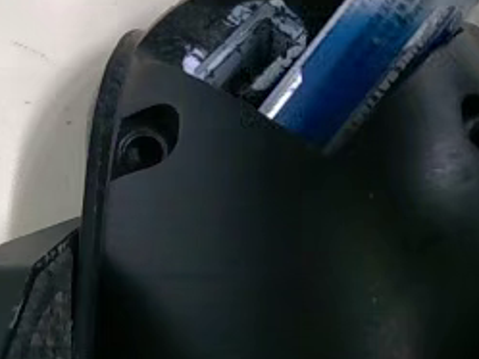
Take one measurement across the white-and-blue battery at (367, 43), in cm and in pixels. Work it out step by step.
Actual span ≈ 1.1 cm
Endpoints: (333, 16), (402, 71)
Span in pixels = √((402 − 333)² + (71 − 16)²) = 88 px
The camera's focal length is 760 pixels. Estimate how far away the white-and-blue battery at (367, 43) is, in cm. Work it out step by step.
Depth = focal length × actual span ÷ span in pixels = 760 × 1.1 ÷ 88 = 9.5 cm
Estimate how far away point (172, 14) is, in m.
0.102
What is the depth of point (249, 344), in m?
0.080
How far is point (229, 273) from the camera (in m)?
0.083
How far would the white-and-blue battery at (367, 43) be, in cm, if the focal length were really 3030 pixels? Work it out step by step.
Depth = focal length × actual span ÷ span in pixels = 3030 × 1.1 ÷ 88 = 37.9 cm
